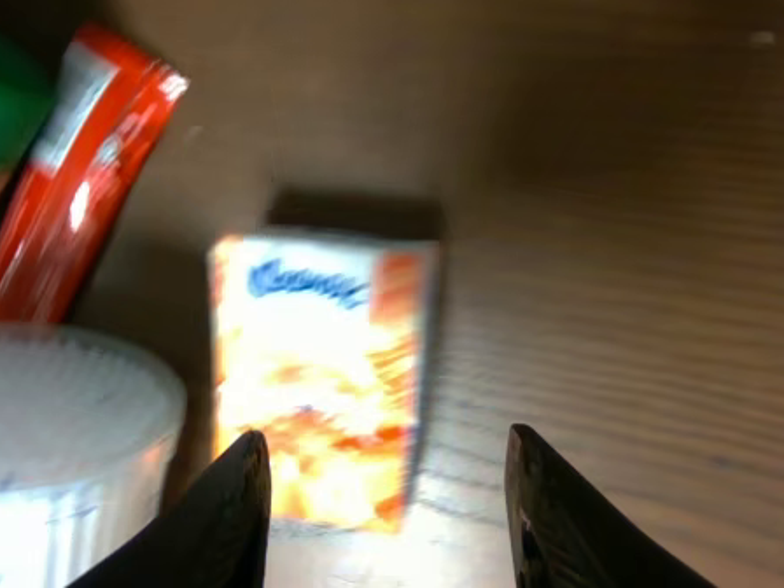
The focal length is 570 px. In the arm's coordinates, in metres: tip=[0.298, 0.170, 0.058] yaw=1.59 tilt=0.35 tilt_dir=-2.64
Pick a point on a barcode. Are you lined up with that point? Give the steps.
Barcode: at (90, 70)
Where the gripper would land: (407, 398)
Gap right in the picture ≈ -0.092 m
Gap up in the picture ≈ 0.082 m
Picture right, in the arm's axes = (cos(yaw), sin(yaw)) = (cos(1.59), sin(1.59)) = (-0.019, 1.000)
Picture up, in the arm's axes = (-sin(yaw), cos(yaw)) = (-1.000, -0.019)
Move = gap right · picture right + gap up · picture up = -0.092 · (-0.019, 1.000) + 0.082 · (-1.000, -0.019) = (-0.080, -0.094) m
New position = tip + move = (0.298, 0.170) + (-0.080, -0.094) = (0.218, 0.076) m
Length of the move = √((-0.080)² + (-0.094)²) = 0.123 m
Lined up (within 0.02 m)? 0.123 ≥ 0.02, so no
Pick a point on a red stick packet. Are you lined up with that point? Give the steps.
Red stick packet: at (121, 90)
Where the gripper would land: (407, 398)
Gap right in the picture ≈ -0.084 m
Gap up in the picture ≈ 0.077 m
Picture right, in the arm's axes = (cos(yaw), sin(yaw)) = (cos(1.59), sin(1.59)) = (-0.019, 1.000)
Picture up, in the arm's axes = (-sin(yaw), cos(yaw)) = (-1.000, -0.019)
Move = gap right · picture right + gap up · picture up = -0.084 · (-0.019, 1.000) + 0.077 · (-1.000, -0.019) = (-0.075, -0.085) m
New position = tip + move = (0.298, 0.170) + (-0.075, -0.085) = (0.223, 0.085) m
Length of the move = √((-0.075)² + (-0.085)²) = 0.113 m
Lined up (within 0.02 m)? 0.113 ≥ 0.02, so no
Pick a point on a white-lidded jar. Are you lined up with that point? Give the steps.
White-lidded jar: at (4, 424)
Where the gripper would land: (407, 398)
Gap right in the picture ≈ -0.088 m
Gap up in the picture ≈ -0.004 m
Picture right, in the arm's axes = (cos(yaw), sin(yaw)) = (cos(1.59), sin(1.59)) = (-0.019, 1.000)
Picture up, in the arm's axes = (-sin(yaw), cos(yaw)) = (-1.000, -0.019)
Move = gap right · picture right + gap up · picture up = -0.088 · (-0.019, 1.000) + (-0.004) · (-1.000, -0.019) = (0.006, -0.088) m
New position = tip + move = (0.298, 0.170) + (0.006, -0.088) = (0.304, 0.082) m
Length of the move = √(0.006² + (-0.088)²) = 0.088 m
Lined up (within 0.02 m)? 0.088 ≥ 0.02, so no
